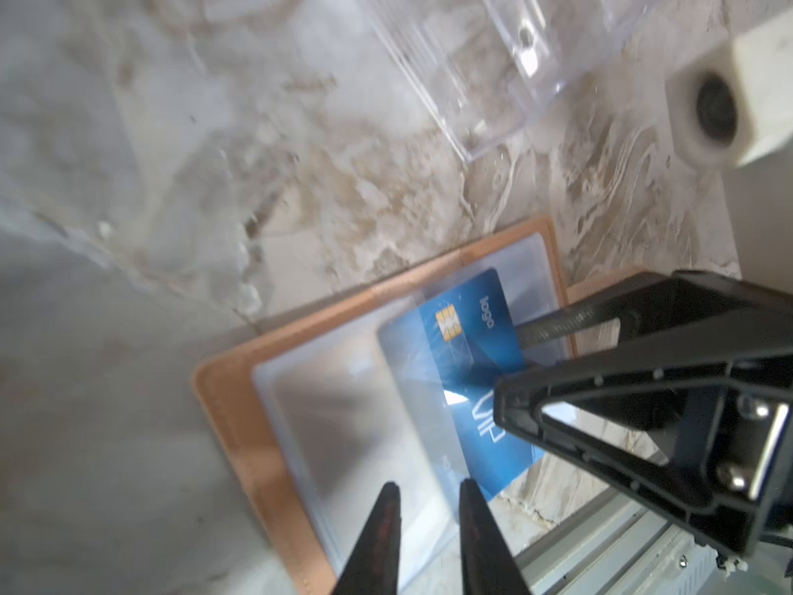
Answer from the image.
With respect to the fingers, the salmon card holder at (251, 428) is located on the left.
